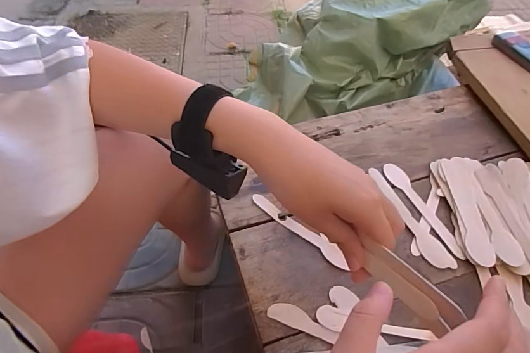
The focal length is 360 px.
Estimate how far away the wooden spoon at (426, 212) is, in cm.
46.4
